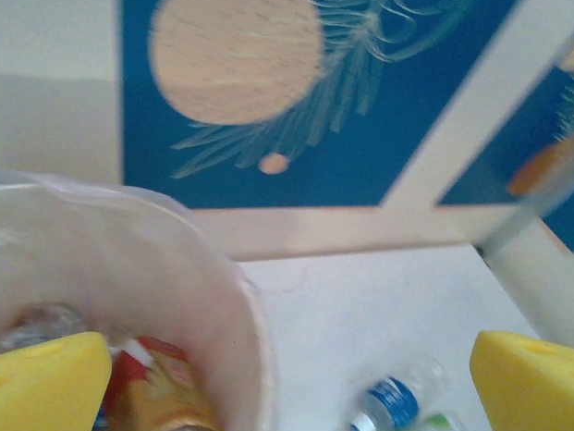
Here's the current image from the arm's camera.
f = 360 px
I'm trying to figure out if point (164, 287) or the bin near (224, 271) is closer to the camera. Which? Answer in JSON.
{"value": "bin near (224, 271)"}
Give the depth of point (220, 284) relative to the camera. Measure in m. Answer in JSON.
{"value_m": 0.260}
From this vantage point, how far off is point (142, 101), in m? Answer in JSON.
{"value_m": 0.367}
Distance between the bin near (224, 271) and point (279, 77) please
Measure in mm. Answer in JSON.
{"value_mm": 236}
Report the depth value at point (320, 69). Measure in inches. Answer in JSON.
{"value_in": 15.7}
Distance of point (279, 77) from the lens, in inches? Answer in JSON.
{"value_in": 15.4}
